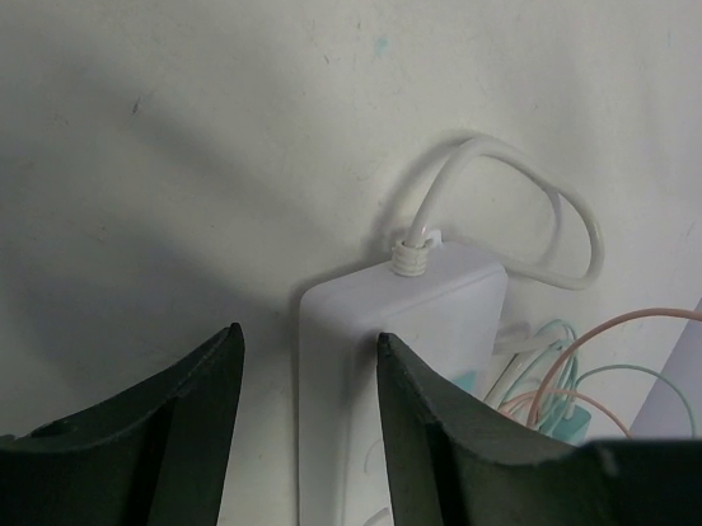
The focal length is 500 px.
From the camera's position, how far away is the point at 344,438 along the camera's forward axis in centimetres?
16.0

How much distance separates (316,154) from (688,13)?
11.73 inches

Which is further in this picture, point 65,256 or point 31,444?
point 65,256

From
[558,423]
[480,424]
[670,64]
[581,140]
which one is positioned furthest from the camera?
[558,423]

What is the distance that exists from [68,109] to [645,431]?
849 mm

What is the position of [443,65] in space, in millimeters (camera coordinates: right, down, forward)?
(33, -70, 181)

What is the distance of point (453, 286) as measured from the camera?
0.17 m

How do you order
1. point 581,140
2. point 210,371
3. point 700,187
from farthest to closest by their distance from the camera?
point 700,187, point 581,140, point 210,371

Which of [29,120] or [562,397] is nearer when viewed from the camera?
[29,120]

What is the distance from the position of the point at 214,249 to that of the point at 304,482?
4.07 inches

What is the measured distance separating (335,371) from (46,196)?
91 mm

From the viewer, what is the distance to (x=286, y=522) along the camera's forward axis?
0.21 meters

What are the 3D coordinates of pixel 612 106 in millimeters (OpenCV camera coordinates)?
(148, -89, 290)

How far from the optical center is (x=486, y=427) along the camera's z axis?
0.08 metres

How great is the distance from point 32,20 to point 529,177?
0.22 meters

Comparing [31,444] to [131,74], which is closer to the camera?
[31,444]

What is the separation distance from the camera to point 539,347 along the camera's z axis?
340 mm

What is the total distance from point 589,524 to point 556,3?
23.2 centimetres

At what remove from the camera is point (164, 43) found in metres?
0.11

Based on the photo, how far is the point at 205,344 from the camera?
0.12 meters

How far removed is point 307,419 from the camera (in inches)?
6.83

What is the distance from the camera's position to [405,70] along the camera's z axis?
169 mm

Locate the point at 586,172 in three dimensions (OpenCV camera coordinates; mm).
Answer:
(137, -53, 297)
